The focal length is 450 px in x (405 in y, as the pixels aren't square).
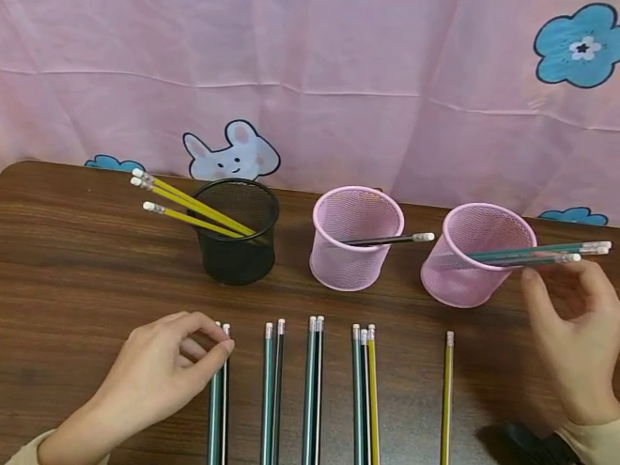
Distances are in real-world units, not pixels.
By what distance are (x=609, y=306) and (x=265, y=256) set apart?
323 mm

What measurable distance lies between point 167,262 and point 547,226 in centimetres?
48.5

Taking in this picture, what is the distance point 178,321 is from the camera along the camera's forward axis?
1.160 feet

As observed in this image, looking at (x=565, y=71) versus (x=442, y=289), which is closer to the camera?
(x=565, y=71)

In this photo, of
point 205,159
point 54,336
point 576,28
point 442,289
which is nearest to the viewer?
point 576,28

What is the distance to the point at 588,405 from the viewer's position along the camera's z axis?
0.331m

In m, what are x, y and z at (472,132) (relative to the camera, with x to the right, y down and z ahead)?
(0.172, -0.117, 0.487)

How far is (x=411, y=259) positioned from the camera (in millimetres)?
536

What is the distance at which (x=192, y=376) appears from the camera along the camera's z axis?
32.9cm

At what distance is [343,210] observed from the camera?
46.6 cm

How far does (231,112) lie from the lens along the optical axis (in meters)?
0.504

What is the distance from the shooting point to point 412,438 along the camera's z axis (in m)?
0.405

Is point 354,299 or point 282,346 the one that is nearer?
point 282,346

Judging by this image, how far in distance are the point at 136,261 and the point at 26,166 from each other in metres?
0.246

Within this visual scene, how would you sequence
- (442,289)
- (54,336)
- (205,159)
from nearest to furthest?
(54,336) → (442,289) → (205,159)

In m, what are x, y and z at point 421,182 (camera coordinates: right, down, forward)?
(0.137, -0.068, 0.563)

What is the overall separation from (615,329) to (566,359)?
0.142ft

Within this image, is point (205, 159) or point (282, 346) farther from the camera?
point (205, 159)

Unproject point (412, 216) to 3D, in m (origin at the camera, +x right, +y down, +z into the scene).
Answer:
(0.137, -0.024, 0.609)

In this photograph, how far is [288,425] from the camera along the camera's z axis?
0.402 m

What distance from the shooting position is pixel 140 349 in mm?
324

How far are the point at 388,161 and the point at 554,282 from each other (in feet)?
0.780

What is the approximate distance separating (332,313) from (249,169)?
9.22 inches
